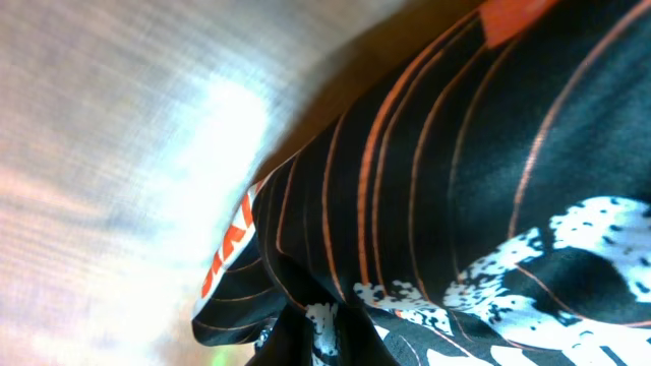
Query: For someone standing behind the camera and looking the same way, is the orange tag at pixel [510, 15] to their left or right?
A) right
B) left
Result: A) right
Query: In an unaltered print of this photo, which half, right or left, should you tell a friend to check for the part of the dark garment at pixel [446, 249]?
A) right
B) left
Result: A) right
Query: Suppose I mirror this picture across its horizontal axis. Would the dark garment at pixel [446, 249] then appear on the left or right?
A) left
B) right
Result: B) right
